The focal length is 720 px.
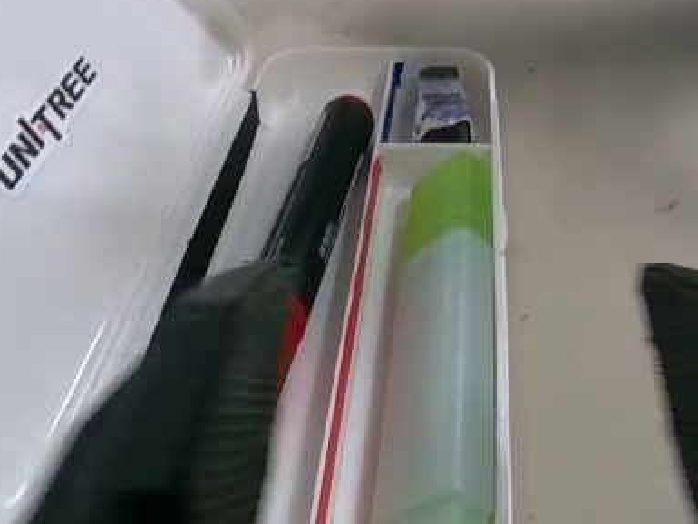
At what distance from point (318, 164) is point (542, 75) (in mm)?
110

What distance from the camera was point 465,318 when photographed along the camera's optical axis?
0.558 ft

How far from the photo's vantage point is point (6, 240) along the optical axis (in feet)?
0.56

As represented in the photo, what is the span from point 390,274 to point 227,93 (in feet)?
0.32

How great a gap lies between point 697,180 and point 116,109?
184mm

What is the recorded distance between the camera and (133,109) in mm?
219

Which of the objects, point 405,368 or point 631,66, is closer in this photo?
point 405,368

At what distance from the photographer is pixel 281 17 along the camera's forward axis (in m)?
0.32

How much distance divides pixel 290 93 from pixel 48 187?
11.3 cm

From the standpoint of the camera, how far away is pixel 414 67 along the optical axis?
0.27 metres

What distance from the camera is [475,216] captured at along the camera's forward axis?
19.3 centimetres

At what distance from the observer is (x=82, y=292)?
0.18m

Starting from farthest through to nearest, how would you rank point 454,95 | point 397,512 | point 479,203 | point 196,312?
point 454,95 > point 479,203 > point 397,512 > point 196,312

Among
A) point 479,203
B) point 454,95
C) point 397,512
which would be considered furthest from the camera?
point 454,95

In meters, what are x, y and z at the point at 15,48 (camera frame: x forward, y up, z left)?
(0.192, 0.056, 0.086)

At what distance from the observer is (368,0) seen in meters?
0.33

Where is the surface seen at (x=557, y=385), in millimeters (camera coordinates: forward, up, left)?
(183, -32, -54)

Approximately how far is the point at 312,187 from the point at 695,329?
0.14 m

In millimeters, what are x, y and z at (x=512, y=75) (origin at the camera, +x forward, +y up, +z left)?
(278, 75, -65)

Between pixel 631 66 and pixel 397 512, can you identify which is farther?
pixel 631 66

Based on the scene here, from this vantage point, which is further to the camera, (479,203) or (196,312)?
(479,203)

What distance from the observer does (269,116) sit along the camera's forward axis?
0.27m

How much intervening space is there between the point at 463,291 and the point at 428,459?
0.144ft
